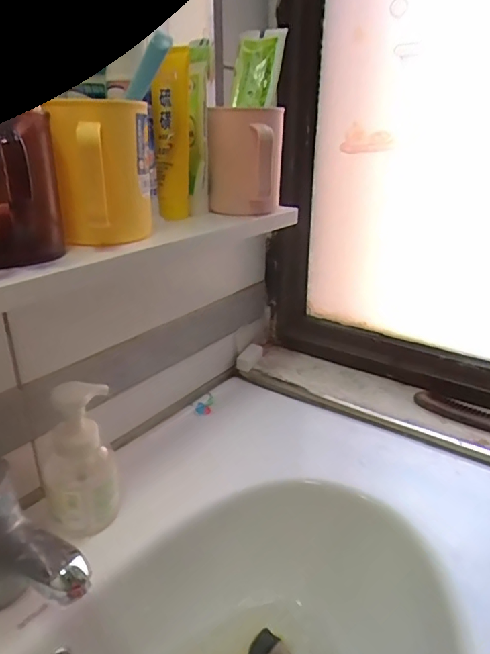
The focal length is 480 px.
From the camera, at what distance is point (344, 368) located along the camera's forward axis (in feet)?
2.479

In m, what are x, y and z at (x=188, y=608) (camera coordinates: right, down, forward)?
(-0.058, 0.286, 0.488)

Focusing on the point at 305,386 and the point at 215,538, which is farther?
the point at 305,386

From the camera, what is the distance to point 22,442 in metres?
0.482

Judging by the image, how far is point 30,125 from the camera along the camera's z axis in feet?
1.058

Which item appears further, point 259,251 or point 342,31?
point 259,251

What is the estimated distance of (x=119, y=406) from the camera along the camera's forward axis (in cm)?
65.3

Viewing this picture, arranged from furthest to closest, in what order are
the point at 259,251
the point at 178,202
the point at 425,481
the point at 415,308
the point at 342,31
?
the point at 415,308
the point at 259,251
the point at 342,31
the point at 425,481
the point at 178,202

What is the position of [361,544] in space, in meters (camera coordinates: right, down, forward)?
(0.124, 0.231, 0.510)

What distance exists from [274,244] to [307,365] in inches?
7.85

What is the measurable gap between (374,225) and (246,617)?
81.9 centimetres

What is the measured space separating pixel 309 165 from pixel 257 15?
21.3cm

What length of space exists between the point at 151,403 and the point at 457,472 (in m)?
0.406

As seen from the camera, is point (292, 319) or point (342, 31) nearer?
point (342, 31)

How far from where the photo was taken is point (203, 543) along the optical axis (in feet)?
1.706

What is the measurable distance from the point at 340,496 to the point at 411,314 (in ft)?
2.231

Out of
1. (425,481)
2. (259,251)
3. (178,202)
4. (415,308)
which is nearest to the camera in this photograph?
(178,202)

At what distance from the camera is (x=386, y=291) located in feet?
3.675

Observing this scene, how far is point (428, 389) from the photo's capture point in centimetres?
69.7

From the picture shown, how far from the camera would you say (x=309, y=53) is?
65.2cm

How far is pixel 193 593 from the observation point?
1.631 ft

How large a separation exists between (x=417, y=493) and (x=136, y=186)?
0.438 m

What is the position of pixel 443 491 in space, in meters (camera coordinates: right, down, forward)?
(0.223, 0.184, 0.539)
